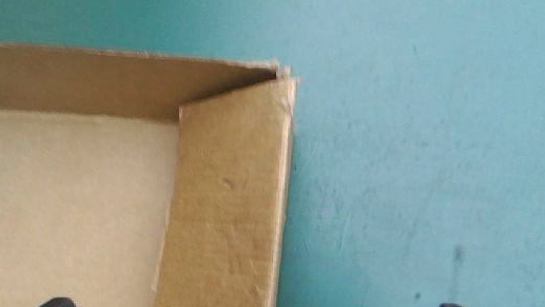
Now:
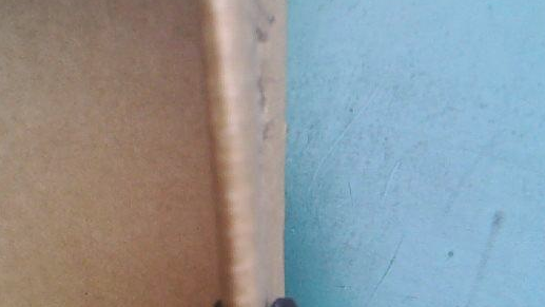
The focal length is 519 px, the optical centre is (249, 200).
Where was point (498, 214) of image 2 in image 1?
[458, 248]
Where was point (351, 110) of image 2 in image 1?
[297, 167]
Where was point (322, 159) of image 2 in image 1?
hidden
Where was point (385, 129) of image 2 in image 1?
[332, 181]
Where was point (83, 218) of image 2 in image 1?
out of view
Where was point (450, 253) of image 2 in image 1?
[417, 295]
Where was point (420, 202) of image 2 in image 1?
[378, 248]
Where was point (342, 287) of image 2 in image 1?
out of view
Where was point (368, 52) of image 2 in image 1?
[304, 108]
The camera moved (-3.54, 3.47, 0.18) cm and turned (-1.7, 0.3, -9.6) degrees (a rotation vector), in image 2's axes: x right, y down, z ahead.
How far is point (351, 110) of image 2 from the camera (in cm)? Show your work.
Match in image 1: (297, 167)
Lens distortion: small
Corrected for the turn = (297, 167) rotated by (1.7, -0.3, 9.6) degrees = (300, 160)
Disparity in x = 300 - 351 = -51 px
Pixels from centre = 300 - 249 = 51 px
Depth = (focal length * move right - pixels from centre * move ahead) / disparity = (519 * (-3.54) - 51 * 0.18) / (-51) = (-1837.26 - 9.18) / (-51) = -1846.44 / (-51) = 36.2 cm
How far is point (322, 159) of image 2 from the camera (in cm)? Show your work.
Match in image 1: hidden, so can't triangulate
Depth ~ 36.1 cm
